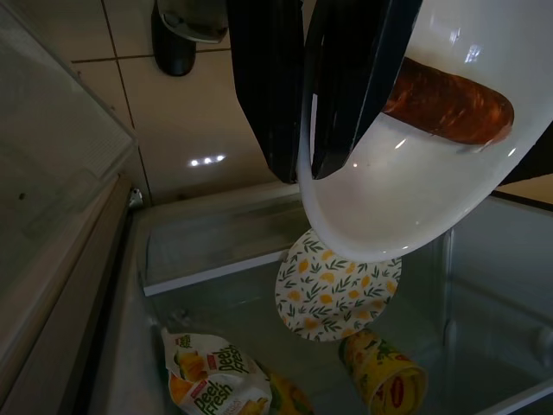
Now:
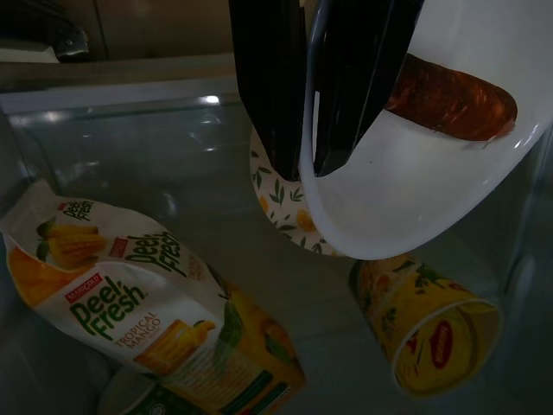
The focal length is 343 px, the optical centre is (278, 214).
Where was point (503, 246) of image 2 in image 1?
[437, 314]
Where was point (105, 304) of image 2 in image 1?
[212, 397]
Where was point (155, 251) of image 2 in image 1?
[230, 360]
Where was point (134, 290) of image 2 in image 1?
[225, 387]
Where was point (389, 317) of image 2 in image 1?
[364, 380]
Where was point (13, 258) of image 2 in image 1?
[171, 380]
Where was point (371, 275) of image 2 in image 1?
[352, 351]
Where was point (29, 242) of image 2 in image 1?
[176, 370]
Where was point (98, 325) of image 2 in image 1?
[210, 409]
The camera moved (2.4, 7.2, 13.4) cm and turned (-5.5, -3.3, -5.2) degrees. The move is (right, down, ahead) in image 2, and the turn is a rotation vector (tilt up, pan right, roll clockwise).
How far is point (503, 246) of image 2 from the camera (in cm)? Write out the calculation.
In image 1: (437, 314)
Lens distortion: small
With the camera's turn undone = (437, 314) rotated by (5.5, 3.3, 5.2) degrees = (449, 296)
Disparity in x = 449 − 503 = -54 px
Pixels from centre = 449 − 278 = 171 px
Depth = (focal length × move right − pixels from centre × move ahead) ÷ disparity = (343 × 2.4 − 171 × 13.4) ÷ (-54) = (823.2 − 2291.4) ÷ (-54) = -1468.2 ÷ (-54) = 27.2 cm
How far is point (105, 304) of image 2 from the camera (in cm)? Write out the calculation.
In image 1: (212, 397)
Lens distortion: small
With the camera's turn undone = (212, 397) rotated by (5.5, 3.3, 5.2) degrees = (221, 350)
Disparity in x = 221 − 105 = 116 px
Pixels from centre = 221 − 278 = -57 px
Depth = (focal length × move right − pixels from centre × move ahead) ÷ disparity = (343 × 2.4 − (-57) × 13.4) ÷ 116 = (823.2 − (-763.8)) ÷ 116 = 1587 ÷ 116 = 13.7 cm
